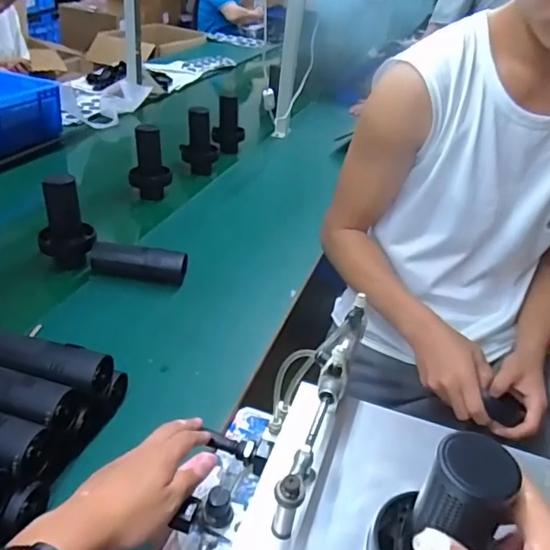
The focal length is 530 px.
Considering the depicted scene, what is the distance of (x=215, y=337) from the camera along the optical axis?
0.847 m

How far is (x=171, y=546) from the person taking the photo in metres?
0.570

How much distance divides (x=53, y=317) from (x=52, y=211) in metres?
0.188

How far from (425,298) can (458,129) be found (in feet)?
0.833

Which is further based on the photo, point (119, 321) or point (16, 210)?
point (16, 210)

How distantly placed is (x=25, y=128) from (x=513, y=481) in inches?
57.10

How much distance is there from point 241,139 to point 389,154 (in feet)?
2.913

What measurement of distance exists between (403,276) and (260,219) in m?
0.459

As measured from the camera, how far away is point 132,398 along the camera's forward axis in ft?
2.336

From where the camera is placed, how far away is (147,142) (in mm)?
1210

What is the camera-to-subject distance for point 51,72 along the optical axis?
250.3cm

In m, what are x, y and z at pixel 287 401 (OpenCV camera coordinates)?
(0.013, 0.131, 0.547)

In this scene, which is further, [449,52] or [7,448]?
[449,52]

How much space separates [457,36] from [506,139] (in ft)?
0.493

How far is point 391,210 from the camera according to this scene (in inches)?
31.32

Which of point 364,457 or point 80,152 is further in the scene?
point 80,152

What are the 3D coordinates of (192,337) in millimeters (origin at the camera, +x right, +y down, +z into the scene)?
(-132, 99, 842)

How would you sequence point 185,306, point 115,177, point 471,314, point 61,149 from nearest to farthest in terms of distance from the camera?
point 471,314 < point 185,306 < point 61,149 < point 115,177

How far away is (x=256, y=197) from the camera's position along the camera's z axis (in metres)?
1.288

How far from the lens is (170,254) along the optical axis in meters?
0.943

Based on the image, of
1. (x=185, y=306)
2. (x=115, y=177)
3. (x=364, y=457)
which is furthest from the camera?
(x=115, y=177)

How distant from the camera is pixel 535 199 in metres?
0.749

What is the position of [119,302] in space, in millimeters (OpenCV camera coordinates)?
(-260, 46, 881)
